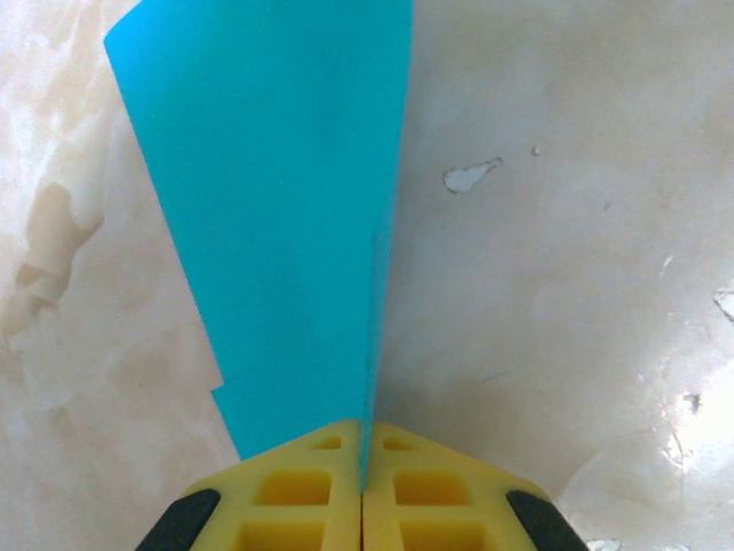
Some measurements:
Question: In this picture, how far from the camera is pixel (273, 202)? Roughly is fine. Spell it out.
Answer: one hundred ten millimetres

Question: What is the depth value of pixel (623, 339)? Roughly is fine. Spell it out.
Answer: eighty-seven millimetres

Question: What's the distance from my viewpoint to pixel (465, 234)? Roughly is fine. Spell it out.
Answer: ninety-six millimetres

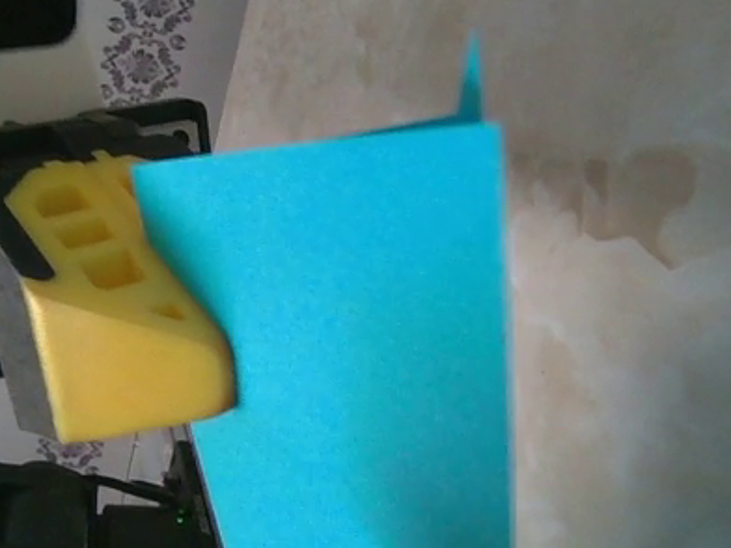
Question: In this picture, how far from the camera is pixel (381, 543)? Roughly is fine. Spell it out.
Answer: one hundred millimetres

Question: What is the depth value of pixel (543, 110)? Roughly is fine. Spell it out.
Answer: two hundred thirty-three millimetres

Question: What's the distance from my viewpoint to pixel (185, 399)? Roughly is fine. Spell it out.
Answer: one hundred twenty-nine millimetres

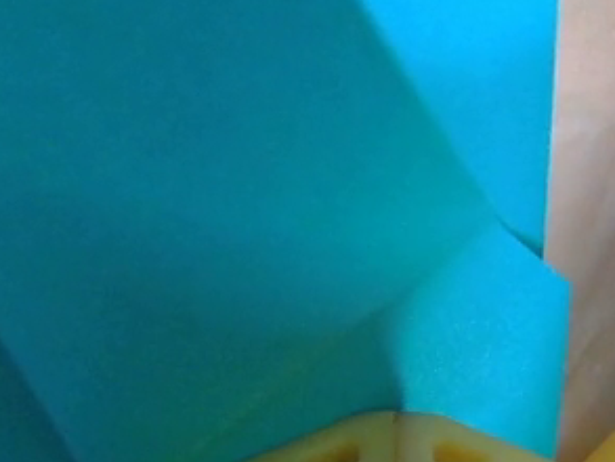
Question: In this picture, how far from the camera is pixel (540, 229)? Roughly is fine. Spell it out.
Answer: ninety-nine millimetres

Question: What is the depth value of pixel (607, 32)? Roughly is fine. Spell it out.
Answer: one hundred millimetres

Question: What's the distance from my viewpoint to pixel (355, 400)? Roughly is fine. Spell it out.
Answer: eighty-eight millimetres

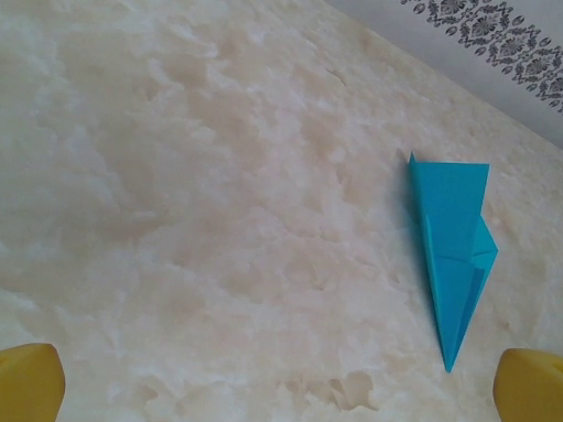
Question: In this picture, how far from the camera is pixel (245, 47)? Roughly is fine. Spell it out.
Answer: four hundred millimetres

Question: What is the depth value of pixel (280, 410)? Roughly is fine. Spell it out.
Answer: two hundred seventy-five millimetres

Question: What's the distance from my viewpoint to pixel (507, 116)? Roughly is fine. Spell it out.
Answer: six hundred sixty-three millimetres

